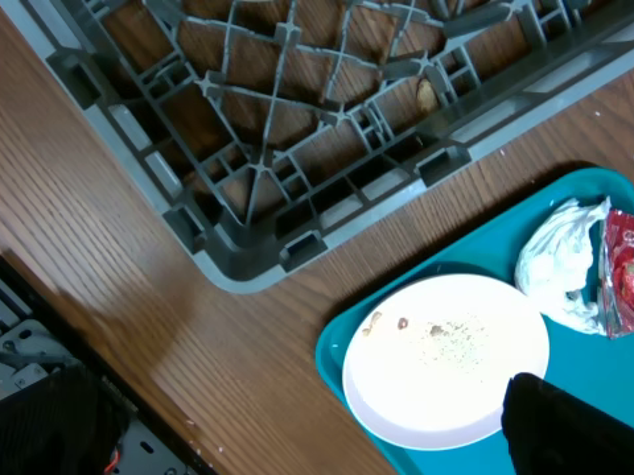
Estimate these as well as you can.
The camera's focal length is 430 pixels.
Of the grey lattice rack at (588, 45) and the white plate at (427, 376), the object with the larger distance to the gripper's fingertips is the white plate.
from the camera's view, the red sauce packet is, relative to the white plate at (427, 376), on the right.
Along the image's vertical axis, the red sauce packet is displaced from the grey lattice rack at (588, 45) in this direction: down.
